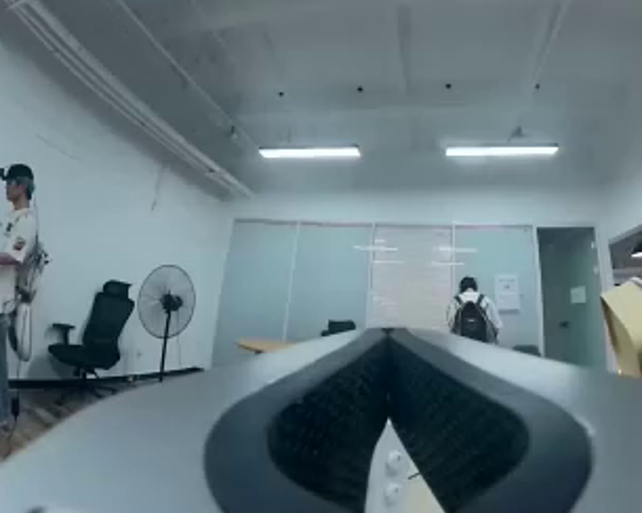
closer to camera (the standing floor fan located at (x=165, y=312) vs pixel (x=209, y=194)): The standing floor fan located at (x=165, y=312)
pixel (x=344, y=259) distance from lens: 4.52 meters
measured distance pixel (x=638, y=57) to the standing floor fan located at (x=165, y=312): 5.97 meters
